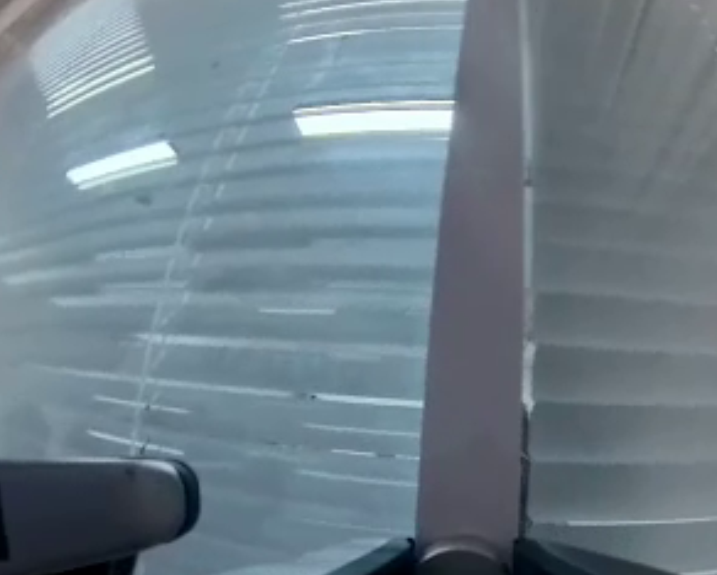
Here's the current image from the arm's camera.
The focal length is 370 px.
The spot at pixel <688, 470> closer than the spot at pixel <376, 124>? Yes or no? -> Yes
Depth order question: does the spot at pixel <389, 355> come after the spot at pixel <489, 409> going away from the camera? Yes or no? -> Yes
Compute the depth of the spot at pixel <344, 423> in camera coordinates. -> The distance between the lens and the spot at pixel <344, 423> is 152 mm.
